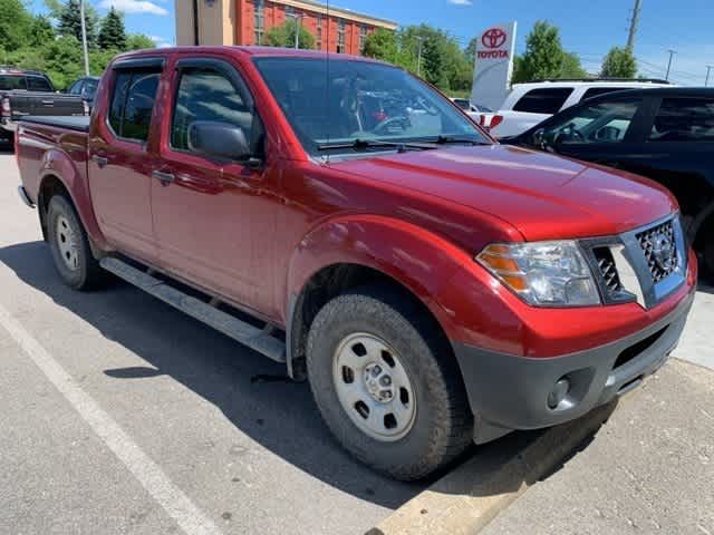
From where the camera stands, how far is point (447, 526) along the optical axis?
234 centimetres

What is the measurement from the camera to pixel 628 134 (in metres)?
5.81

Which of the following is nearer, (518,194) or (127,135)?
(518,194)

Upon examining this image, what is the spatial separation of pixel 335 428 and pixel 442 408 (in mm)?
716

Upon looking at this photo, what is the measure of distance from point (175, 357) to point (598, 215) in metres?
2.80

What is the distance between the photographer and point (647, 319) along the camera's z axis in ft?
7.82

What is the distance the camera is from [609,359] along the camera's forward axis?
7.45 ft

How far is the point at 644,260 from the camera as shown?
96.5 inches

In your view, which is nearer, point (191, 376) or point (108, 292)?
point (191, 376)

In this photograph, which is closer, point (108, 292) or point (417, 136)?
point (417, 136)

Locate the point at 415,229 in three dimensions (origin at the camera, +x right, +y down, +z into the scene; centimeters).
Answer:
(23, -15, 237)

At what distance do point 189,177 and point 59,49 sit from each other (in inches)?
2390

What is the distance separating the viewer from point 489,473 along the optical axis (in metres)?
2.64

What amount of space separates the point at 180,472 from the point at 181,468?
2 cm

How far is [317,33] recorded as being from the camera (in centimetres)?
6178

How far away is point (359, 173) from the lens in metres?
2.70

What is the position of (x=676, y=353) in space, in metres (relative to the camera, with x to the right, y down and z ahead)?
(2.13, 0.58, 4.05)

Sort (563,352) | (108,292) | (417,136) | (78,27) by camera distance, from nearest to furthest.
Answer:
1. (563,352)
2. (417,136)
3. (108,292)
4. (78,27)

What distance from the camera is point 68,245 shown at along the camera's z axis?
521 cm

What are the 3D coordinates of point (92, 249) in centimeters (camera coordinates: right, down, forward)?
(-214, -15, 489)

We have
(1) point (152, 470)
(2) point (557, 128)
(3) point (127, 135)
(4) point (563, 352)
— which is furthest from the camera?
(2) point (557, 128)

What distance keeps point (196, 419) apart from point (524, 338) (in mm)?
1916

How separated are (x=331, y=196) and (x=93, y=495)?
5.42ft
